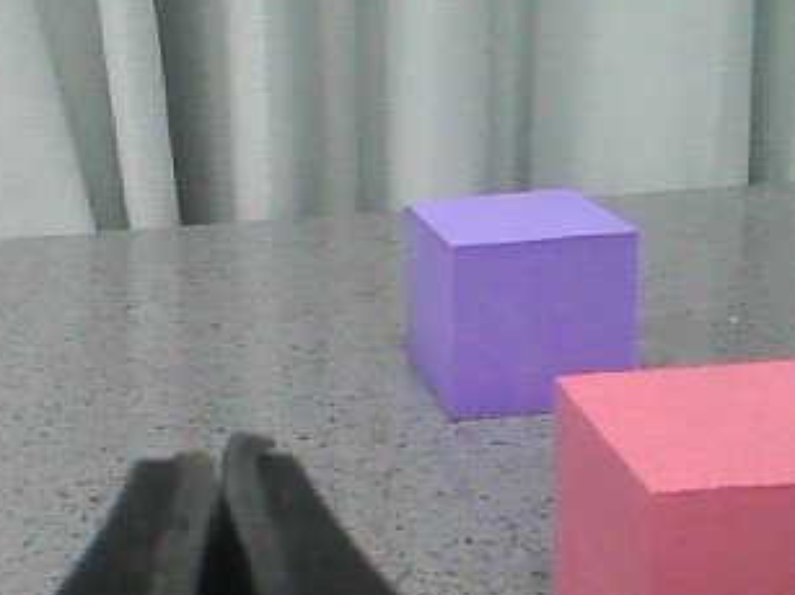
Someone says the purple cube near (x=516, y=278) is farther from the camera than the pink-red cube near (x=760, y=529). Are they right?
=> Yes.
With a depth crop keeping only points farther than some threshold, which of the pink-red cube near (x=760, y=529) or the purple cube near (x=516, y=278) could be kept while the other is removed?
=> The purple cube.
